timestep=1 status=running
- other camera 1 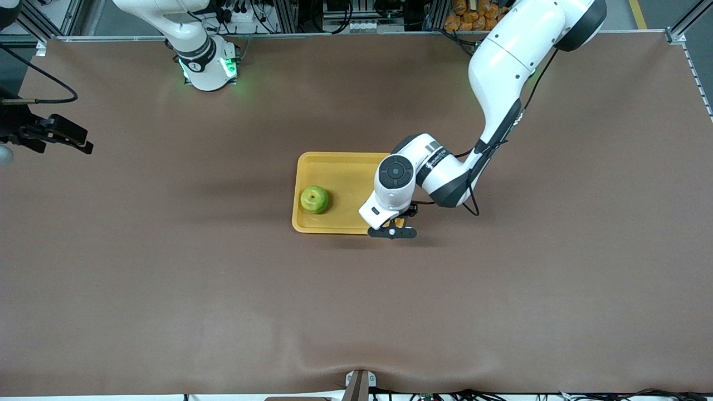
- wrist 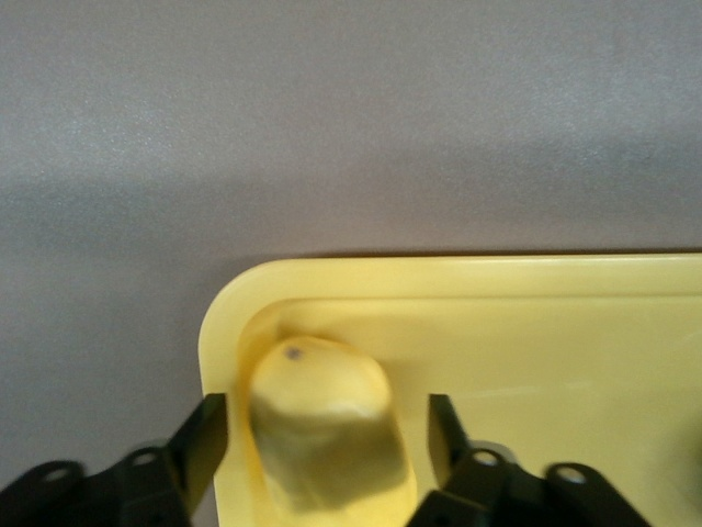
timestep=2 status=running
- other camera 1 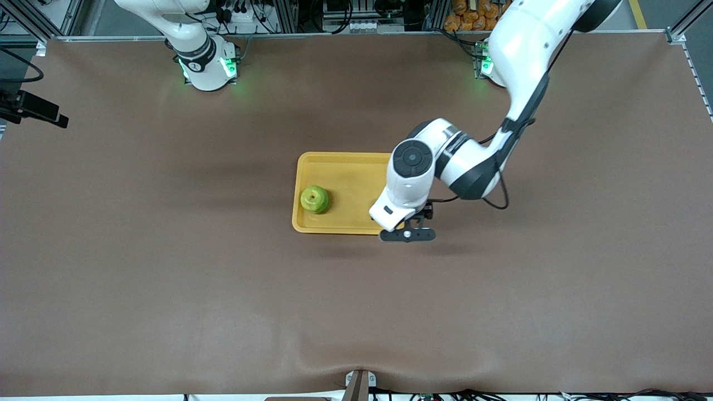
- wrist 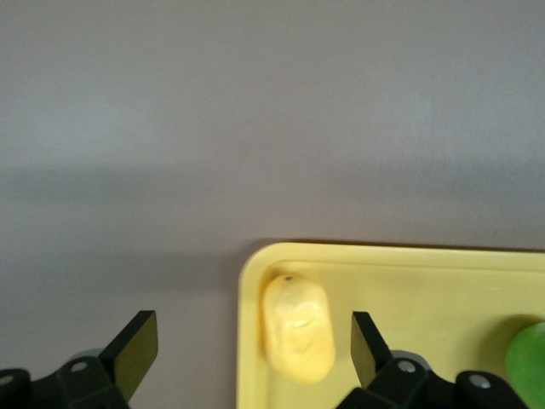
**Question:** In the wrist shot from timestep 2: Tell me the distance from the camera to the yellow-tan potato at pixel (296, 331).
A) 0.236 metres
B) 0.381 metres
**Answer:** A

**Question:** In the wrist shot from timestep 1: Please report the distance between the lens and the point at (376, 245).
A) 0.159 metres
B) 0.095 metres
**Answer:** A

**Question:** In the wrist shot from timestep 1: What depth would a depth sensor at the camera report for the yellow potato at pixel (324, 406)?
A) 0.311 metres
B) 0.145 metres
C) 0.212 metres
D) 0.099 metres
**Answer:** B

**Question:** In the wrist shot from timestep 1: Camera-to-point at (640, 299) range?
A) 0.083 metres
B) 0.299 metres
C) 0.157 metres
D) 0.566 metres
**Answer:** C

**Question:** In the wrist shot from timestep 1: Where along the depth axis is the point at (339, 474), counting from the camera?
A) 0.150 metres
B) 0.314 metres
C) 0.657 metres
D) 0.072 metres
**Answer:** A

